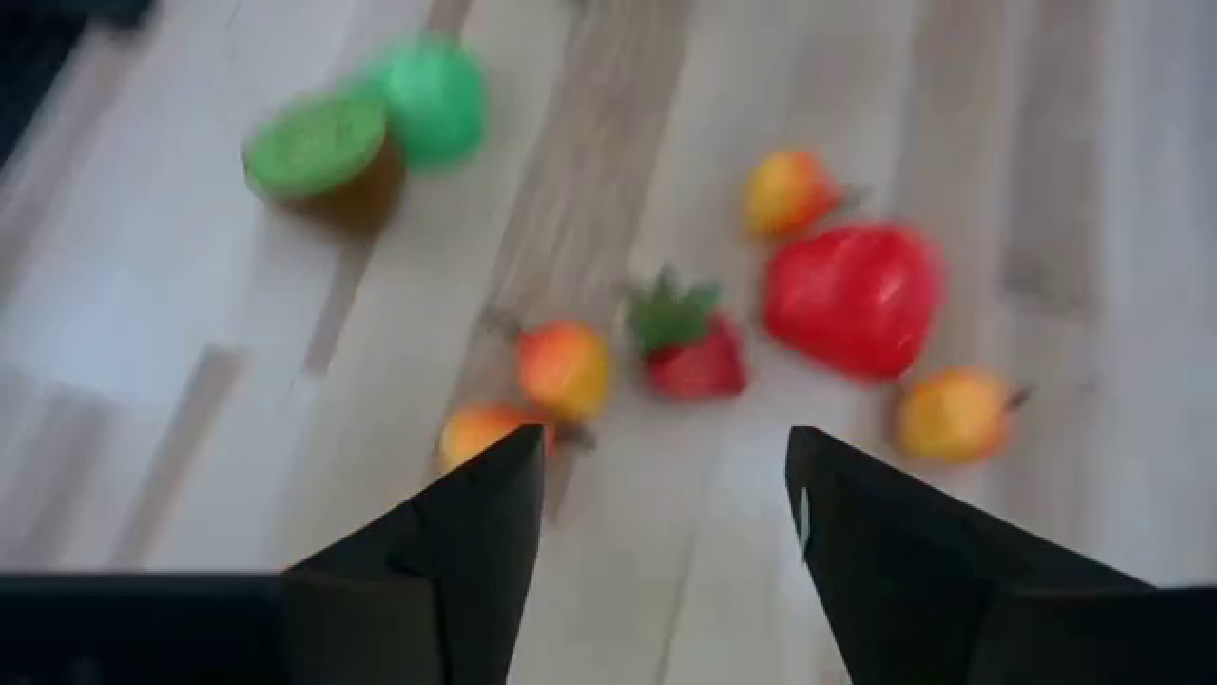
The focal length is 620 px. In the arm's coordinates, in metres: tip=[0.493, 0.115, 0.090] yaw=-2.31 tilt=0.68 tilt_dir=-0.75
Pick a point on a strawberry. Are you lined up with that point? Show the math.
Strawberry: at (687, 347)
Going straight down, the gripper lands at: (638, 493)
Gap right in the image ≈ 0.013 m
Gap up in the image ≈ 0.040 m
Image right, in the arm's axes = (cos(yaw), sin(yaw)) = (cos(-2.31), sin(-2.31)) = (-0.674, -0.739)
Image up, in the arm's axes = (-sin(yaw), cos(yaw)) = (0.739, -0.674)
Move = gap right × image right + gap up × image up = 0.013 × (-0.674, -0.739) + 0.040 × (0.739, -0.674) = (0.021, -0.037) m
New position = tip + move = (0.493, 0.115) + (0.021, -0.037) = (0.514, 0.078) m
Length of the move = √(0.021² + (-0.037)²) = 0.043 m
Lined up (within 0.02 m)? 0.043 ≥ 0.02, so no
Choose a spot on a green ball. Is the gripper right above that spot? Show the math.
Green ball: at (428, 96)
Going straight down, the gripper lands at: (638, 493)
Gap right in the image ≈ -0.075 m
Gap up in the image ≈ 0.134 m
Image right, in the arm's axes = (cos(yaw), sin(yaw)) = (cos(-2.31), sin(-2.31)) = (-0.674, -0.739)
Image up, in the arm's axes = (-sin(yaw), cos(yaw)) = (0.739, -0.674)
Move = gap right × image right + gap up × image up = -0.075 × (-0.674, -0.739) + 0.134 × (0.739, -0.674) = (0.150, -0.035) m
New position = tip + move = (0.493, 0.115) + (0.150, -0.035) = (0.643, 0.080) m
Length of the move = √(0.150² + (-0.035)²) = 0.154 m
Lined up (within 0.02 m)? 0.154 ≥ 0.02, so no
